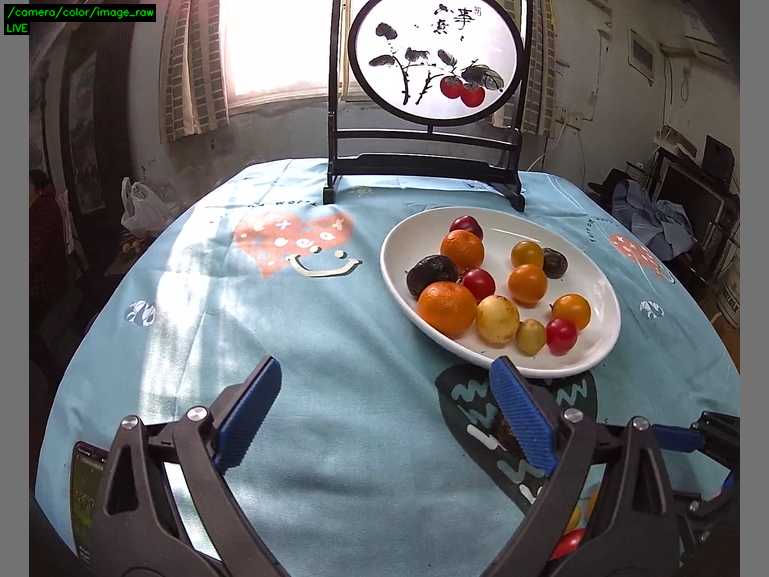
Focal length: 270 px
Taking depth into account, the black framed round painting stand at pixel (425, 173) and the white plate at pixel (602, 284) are 35.4 centimeters apart.
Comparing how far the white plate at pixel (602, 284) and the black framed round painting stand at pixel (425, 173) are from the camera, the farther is the black framed round painting stand.
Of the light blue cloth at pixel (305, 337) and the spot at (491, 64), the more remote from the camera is the spot at (491, 64).
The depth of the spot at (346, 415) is 16.3 centimeters.
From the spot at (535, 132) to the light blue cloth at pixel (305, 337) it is 109.5 centimeters.
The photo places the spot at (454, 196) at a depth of 45.0 centimeters.
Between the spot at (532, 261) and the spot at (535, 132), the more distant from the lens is the spot at (535, 132).
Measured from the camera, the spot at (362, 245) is 31.7 centimeters away.
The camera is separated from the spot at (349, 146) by 98.4 centimeters.
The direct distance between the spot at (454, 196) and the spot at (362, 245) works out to 22.5 centimeters.
